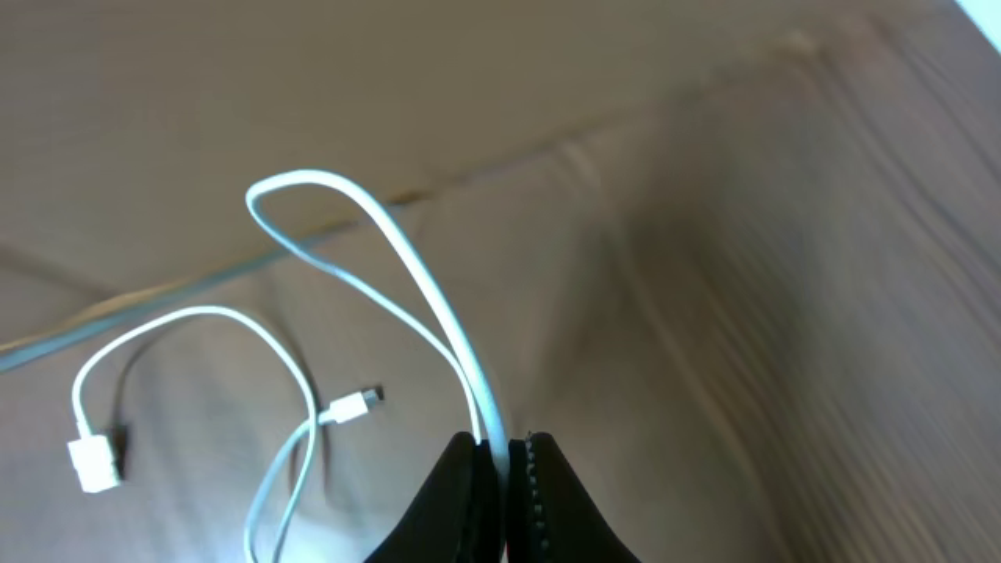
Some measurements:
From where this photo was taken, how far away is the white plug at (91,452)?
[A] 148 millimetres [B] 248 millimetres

B

